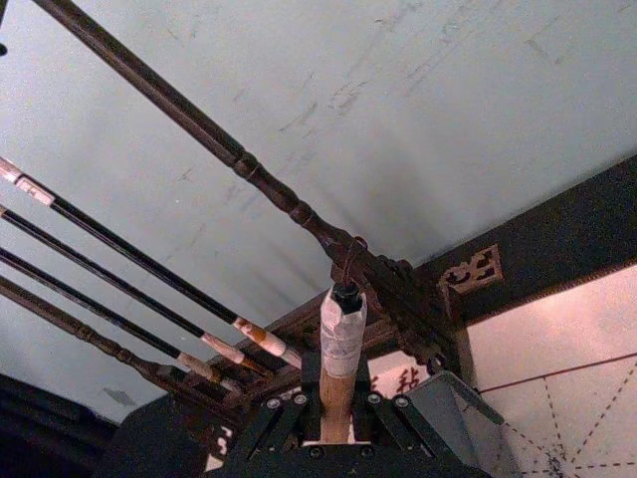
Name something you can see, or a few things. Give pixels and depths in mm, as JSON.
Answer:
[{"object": "brush", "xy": [338, 384], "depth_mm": 143}]

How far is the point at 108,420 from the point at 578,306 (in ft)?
3.261

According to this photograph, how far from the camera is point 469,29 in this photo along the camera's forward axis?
24.6cm

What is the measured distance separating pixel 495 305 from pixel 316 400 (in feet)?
0.626

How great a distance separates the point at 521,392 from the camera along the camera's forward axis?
23.3 cm

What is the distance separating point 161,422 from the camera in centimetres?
65.7

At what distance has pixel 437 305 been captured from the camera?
0.929 ft

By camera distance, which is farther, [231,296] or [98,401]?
[98,401]

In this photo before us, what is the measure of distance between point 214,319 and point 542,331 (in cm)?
39.4

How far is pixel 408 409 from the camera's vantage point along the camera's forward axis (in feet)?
0.460

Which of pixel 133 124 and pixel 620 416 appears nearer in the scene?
pixel 620 416

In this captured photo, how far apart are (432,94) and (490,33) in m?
0.050

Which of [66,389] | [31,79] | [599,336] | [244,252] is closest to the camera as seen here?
[599,336]

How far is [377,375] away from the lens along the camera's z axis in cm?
33.1

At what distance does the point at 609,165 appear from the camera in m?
0.290

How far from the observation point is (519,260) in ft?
0.970

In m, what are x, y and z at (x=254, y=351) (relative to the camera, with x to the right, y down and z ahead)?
(-0.050, 0.090, 0.316)

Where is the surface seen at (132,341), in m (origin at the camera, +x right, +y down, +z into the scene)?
(-0.289, 0.160, 0.614)
